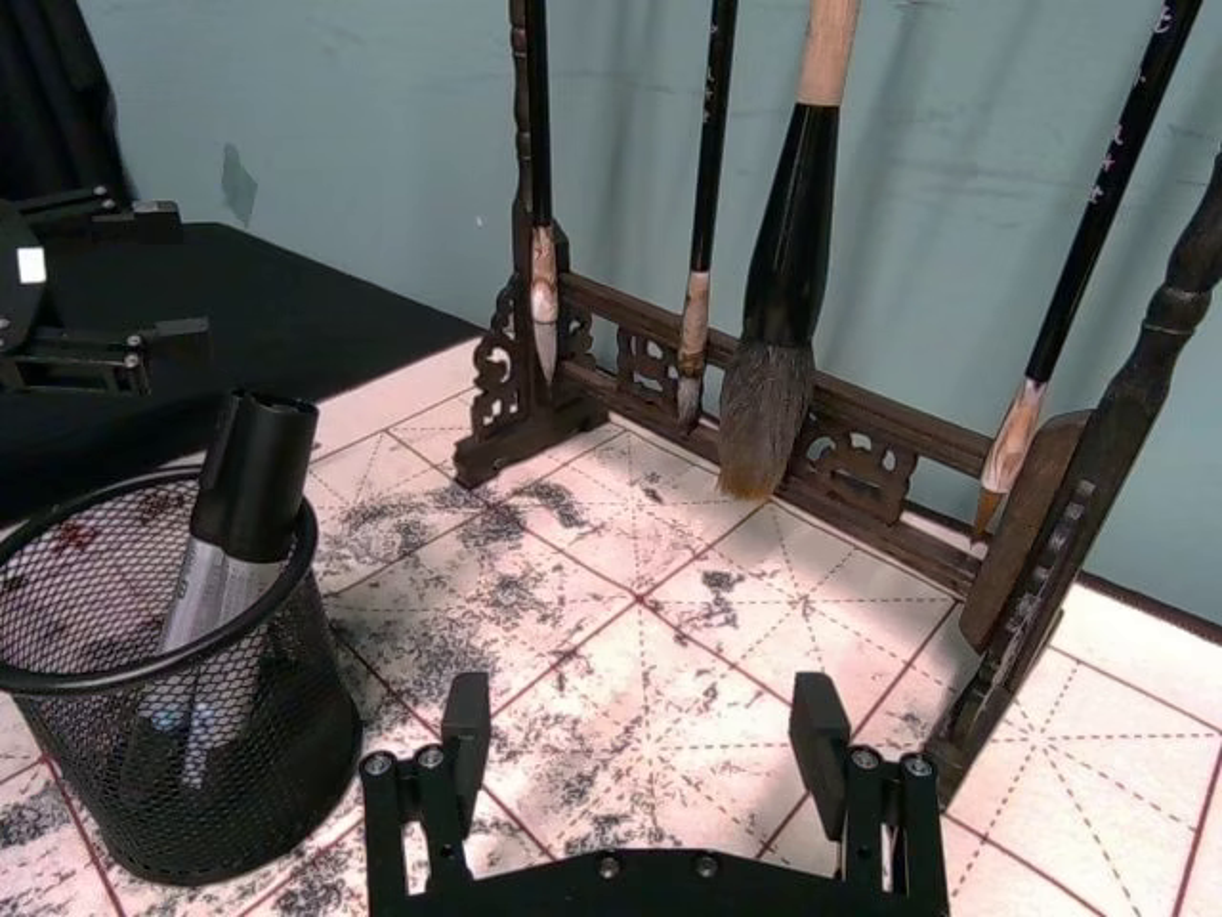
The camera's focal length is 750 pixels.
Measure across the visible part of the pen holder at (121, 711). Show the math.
True size ≈ 12.6 cm
Edge pixels: (131, 482), (219, 879)
Size in pixels = sqrt((219 - 131)^2 + (879 - 482)^2) = 407 px
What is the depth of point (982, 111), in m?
0.306
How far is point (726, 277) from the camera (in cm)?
41.7
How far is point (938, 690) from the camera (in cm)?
28.8
